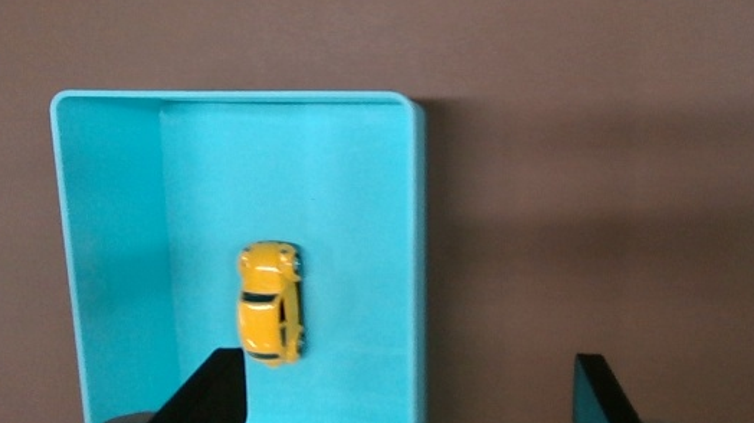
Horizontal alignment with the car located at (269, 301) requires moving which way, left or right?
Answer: left
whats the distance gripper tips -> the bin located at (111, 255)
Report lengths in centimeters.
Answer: 35.3
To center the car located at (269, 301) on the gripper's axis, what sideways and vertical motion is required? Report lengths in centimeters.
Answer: 13.1 to the left, then 6.3 down
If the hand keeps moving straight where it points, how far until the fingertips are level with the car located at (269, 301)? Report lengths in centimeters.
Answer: 27.4
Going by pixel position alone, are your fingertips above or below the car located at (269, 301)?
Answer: below
